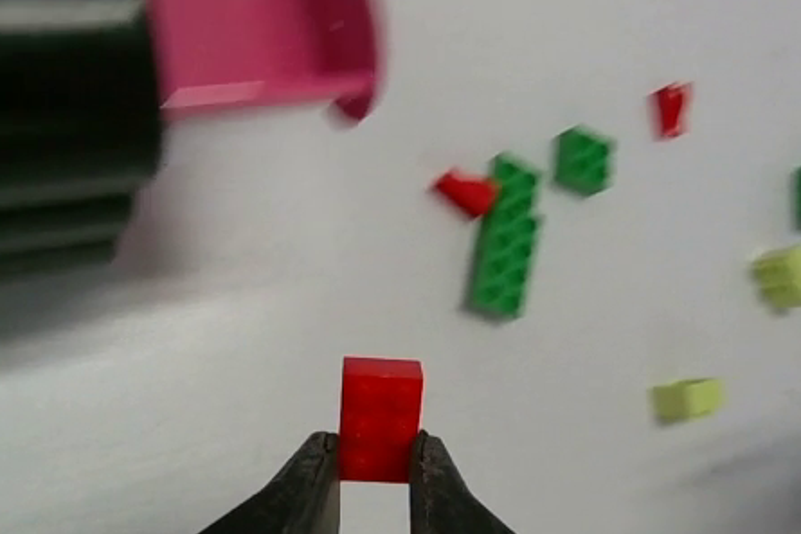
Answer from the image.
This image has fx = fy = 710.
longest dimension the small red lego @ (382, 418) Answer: roughly 1.0in
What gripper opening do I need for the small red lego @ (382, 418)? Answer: roughly 0.6in
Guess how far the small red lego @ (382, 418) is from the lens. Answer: roughly 5.5in
